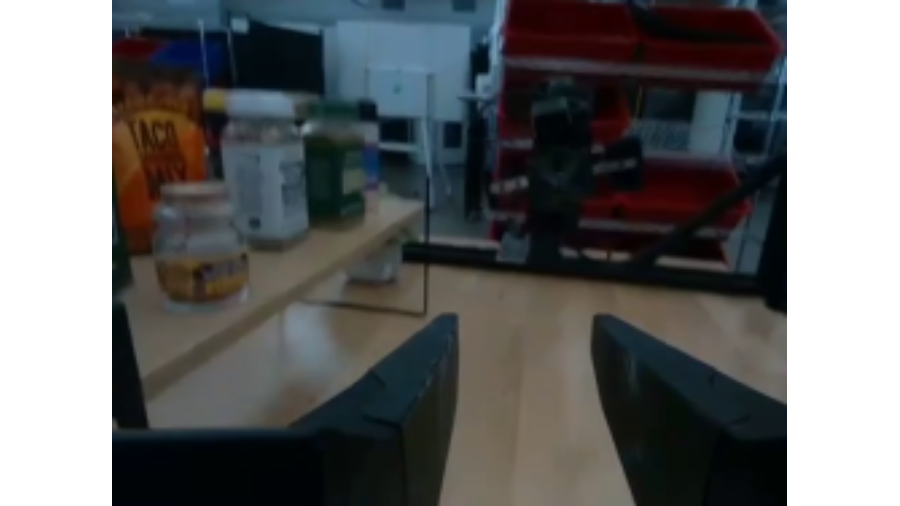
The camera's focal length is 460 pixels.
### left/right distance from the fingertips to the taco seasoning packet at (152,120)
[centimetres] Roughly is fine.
Probably 23 cm to the left.

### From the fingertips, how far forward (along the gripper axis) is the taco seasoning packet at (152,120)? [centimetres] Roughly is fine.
20 cm along the approach axis.

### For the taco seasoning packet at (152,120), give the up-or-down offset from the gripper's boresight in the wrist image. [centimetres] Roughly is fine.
Move 4 cm up.

